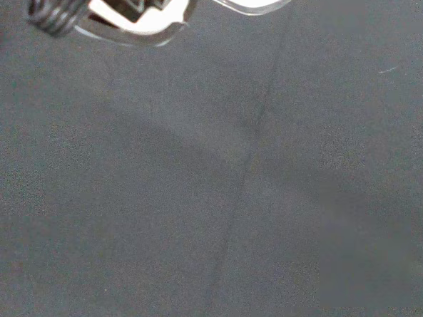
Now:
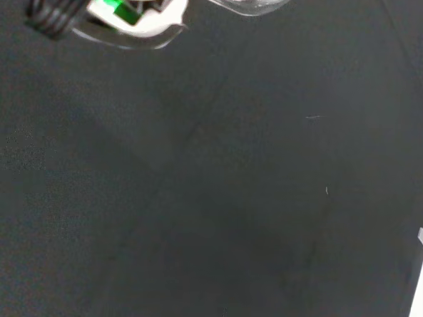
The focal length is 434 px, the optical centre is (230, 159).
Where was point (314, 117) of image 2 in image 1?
[388, 70]
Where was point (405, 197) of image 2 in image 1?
out of view
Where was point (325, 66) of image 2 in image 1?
[383, 17]
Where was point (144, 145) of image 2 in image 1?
[217, 140]
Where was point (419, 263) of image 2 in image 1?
out of view
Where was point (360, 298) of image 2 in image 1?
out of view
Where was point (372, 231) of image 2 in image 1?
out of view
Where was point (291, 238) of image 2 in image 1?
[407, 200]
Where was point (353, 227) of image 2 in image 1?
out of view
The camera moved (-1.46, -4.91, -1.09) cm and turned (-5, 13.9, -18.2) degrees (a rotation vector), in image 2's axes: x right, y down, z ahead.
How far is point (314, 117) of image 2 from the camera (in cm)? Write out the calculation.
Match in image 1: (388, 70)
Lens distortion: small
With the camera's turn undone = (388, 70) rotated by (5, -13.9, 18.2) degrees = (304, 73)
Shift in y = 73 − 117 = -44 px
Pixels from centre = 73 − 159 = -86 px
Depth = (focal length × move down − pixels from centre × move ahead) ÷ shift = (434 × (-4.91) − (-86) × (-1.09)) ÷ (-44) = (-2130.94 − 93.74) ÷ (-44) = -2224.68 ÷ (-44) = 50.6 cm
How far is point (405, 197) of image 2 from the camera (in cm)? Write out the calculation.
Match in image 1: out of view, so can't triangulate
Estimated depth ≈ 67.4 cm
